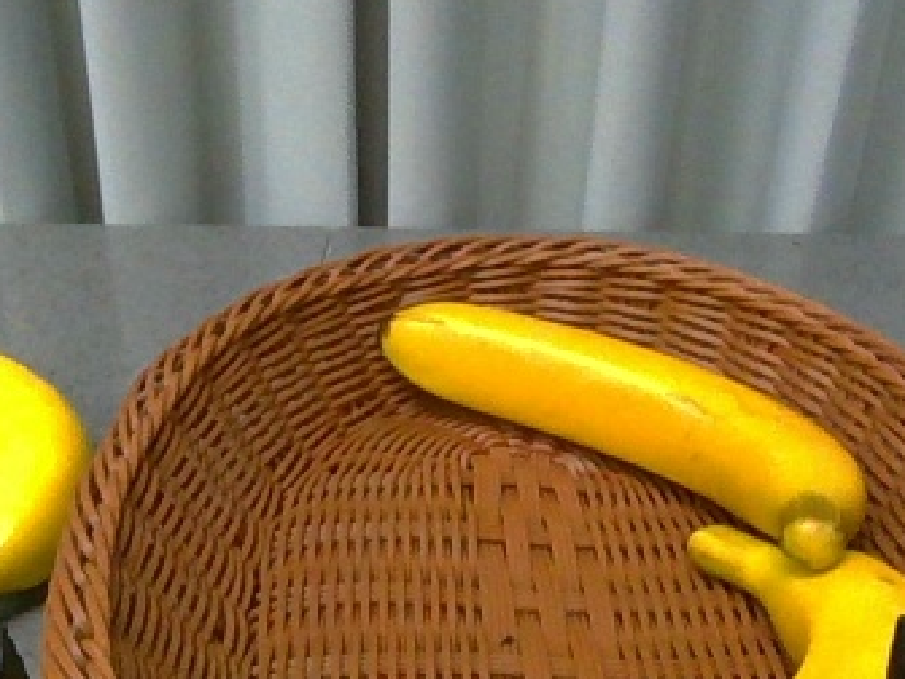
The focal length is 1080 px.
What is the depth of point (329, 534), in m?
0.352
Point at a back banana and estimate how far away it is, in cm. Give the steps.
Position in the image: (620, 410)
Edge pixels: (413, 308), (862, 517)
Apparent span = sqrt((862 - 413)^2 + (517 - 308)^2) = 495 px
Real span ≈ 17.2 cm
Depth = focal length * real span / apparent span = 1080 * 17.2 / 495 = 37.5 cm
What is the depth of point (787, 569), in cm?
30.8
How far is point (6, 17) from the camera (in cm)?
57.3
